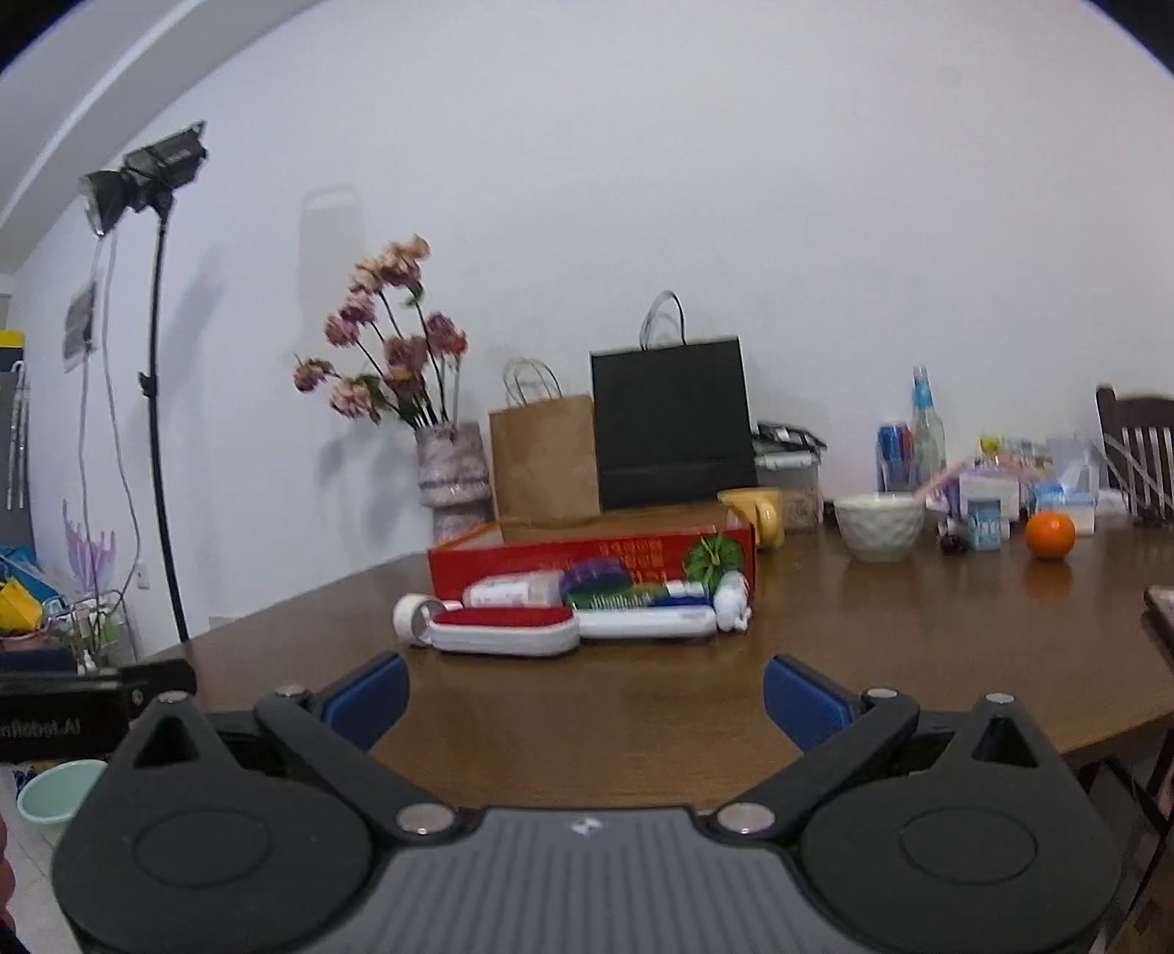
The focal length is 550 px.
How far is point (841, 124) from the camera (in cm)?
79.4
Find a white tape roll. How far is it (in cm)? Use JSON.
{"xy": [413, 610], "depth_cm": 44.6}
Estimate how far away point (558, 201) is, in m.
0.94
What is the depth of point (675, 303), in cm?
93.2
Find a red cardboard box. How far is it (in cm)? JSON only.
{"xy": [654, 541], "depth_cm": 51.1}
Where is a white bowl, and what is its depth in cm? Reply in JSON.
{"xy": [878, 525], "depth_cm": 56.1}
